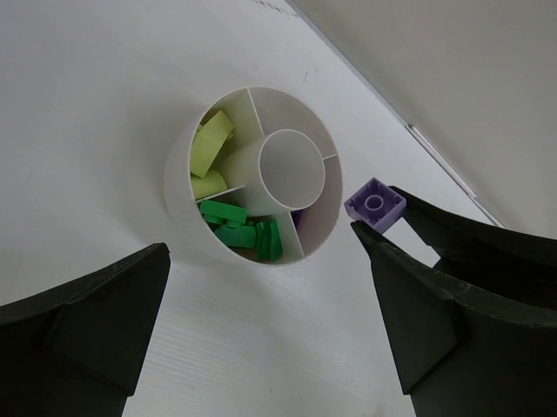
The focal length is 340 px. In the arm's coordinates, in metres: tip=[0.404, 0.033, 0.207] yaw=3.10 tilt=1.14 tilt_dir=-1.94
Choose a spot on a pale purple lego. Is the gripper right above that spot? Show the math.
Pale purple lego: pixel (376, 204)
Where the gripper would land: (154, 259)
Gap right in the picture ≈ 0.117 m
Gap up in the picture ≈ 0.037 m
Picture right, in the arm's axes = (cos(yaw), sin(yaw)) = (cos(3.10), sin(3.10)) = (-0.999, 0.042)
Picture up, in the arm's axes = (-sin(yaw), cos(yaw)) = (-0.042, -0.999)
Move = gap right × picture right + gap up × picture up = 0.117 × (-0.999, 0.042) + 0.037 × (-0.042, -0.999) = (-0.118, -0.032) m
Target = tip + move = (0.404, 0.033) + (-0.118, -0.032) = (0.286, 0.001) m
Distance to move = √((-0.118)² + (-0.032)²) = 0.122 m
Lined up (within 0.02 m)? 0.122 ≥ 0.02, so no
